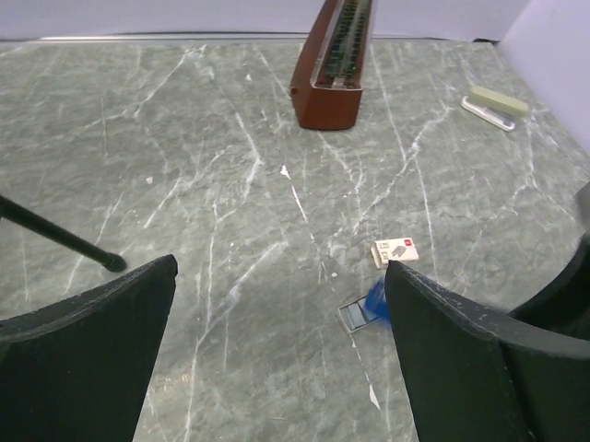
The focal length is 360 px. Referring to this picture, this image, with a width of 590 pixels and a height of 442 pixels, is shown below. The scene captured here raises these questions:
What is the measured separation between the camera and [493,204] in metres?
0.557

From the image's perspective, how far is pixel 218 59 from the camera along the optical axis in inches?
23.48

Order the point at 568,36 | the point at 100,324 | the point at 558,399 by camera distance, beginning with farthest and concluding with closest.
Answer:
the point at 568,36 > the point at 100,324 > the point at 558,399

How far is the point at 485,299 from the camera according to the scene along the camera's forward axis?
1.524ft

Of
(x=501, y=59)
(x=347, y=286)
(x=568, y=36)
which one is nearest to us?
(x=347, y=286)

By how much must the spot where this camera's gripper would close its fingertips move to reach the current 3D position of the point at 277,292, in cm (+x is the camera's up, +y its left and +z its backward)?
(-6.1, 1.2, -26.3)

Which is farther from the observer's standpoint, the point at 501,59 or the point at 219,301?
the point at 501,59

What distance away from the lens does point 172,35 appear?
0.608 metres

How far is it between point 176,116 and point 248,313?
30.4 cm

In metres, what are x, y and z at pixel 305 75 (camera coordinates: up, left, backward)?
(0.215, -0.017, -0.523)

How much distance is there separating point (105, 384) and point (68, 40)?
24.77 inches

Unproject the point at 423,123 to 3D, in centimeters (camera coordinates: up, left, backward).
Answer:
(17.2, -22.4, -62.1)

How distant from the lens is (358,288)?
435 millimetres

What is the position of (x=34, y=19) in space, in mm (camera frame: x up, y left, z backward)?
(305, 388, -536)

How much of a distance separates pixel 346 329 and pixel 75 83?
498 millimetres

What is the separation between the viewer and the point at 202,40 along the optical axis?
61.2cm

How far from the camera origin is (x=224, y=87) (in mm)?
566

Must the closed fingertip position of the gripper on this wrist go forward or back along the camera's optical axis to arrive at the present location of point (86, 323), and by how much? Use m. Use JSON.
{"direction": "back", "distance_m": 0.062}

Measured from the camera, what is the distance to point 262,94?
0.574m

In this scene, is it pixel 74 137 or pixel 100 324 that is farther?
pixel 74 137

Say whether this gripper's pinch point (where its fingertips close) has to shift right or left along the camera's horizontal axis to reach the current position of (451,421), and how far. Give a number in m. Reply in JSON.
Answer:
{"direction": "right", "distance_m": 0.043}

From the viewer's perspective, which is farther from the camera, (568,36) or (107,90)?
(568,36)

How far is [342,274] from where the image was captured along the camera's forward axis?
0.440 meters

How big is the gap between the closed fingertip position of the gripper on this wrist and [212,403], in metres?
0.257

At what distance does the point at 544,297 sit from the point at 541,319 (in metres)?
0.020

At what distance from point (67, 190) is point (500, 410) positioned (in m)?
0.475

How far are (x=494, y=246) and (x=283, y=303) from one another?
0.324 m
